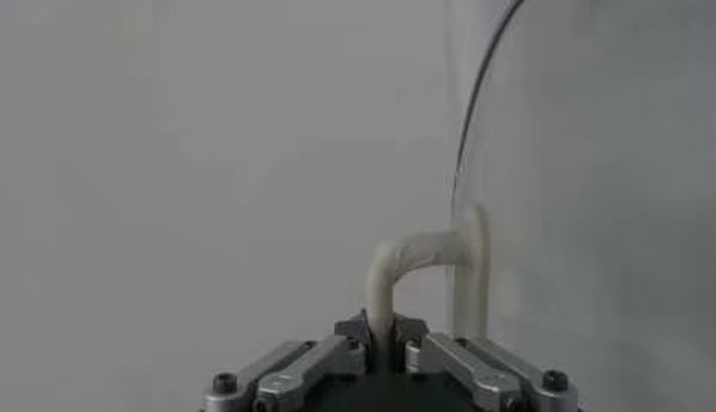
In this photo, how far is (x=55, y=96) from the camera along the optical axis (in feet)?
1.606

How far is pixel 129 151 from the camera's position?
0.498m

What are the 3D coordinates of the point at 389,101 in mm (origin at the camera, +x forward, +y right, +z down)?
(510, 32, -106)

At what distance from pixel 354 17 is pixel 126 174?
27.8 cm

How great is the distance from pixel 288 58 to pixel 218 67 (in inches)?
2.76

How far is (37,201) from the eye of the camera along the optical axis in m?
0.499

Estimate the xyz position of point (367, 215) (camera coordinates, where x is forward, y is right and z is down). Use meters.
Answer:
(0.519, 0.009, 0.010)

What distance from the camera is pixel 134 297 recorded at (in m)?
0.514

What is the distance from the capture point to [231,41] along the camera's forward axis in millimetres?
493

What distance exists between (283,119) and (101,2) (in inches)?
8.28

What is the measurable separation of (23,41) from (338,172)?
1.102 feet

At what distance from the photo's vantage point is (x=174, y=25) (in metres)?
0.489

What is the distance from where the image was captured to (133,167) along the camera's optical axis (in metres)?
0.500

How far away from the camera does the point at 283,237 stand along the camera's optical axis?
51.6 centimetres

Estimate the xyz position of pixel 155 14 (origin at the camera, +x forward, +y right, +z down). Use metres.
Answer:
(0.487, -0.199, -0.188)

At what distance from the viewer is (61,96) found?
1.607 ft

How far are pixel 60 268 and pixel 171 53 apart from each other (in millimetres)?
247

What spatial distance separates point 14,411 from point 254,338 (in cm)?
27.0
